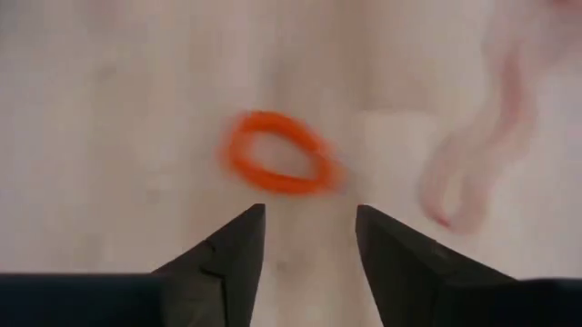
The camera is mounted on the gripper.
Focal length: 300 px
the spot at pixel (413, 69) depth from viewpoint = 7 in
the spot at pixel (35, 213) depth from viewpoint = 6 in
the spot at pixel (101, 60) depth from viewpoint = 6 in
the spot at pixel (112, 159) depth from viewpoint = 6 in
